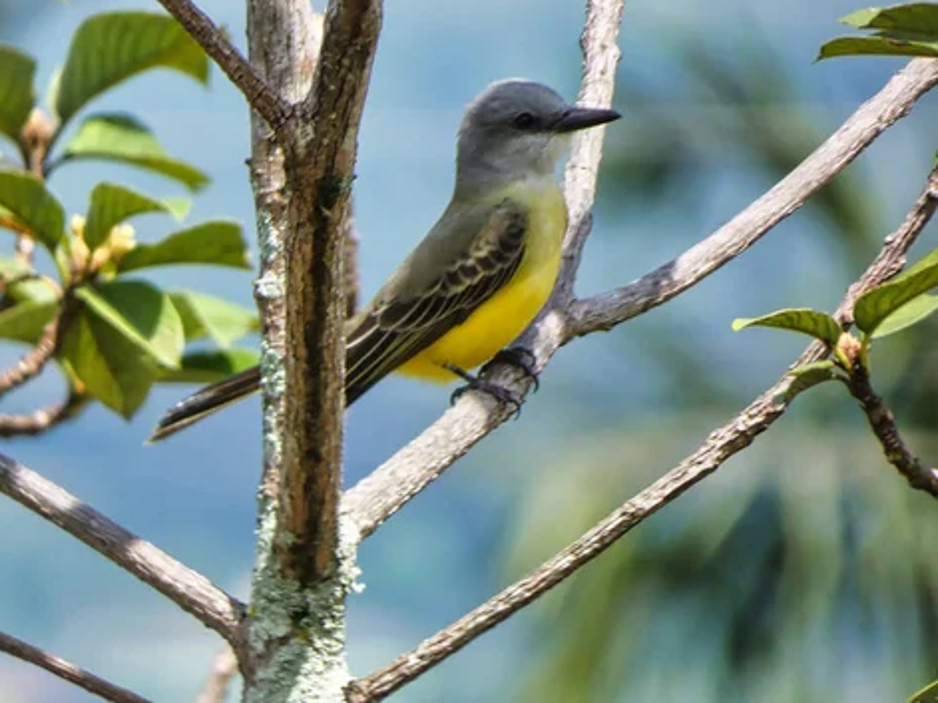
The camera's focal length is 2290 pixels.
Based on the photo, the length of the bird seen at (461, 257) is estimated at 8 inches.
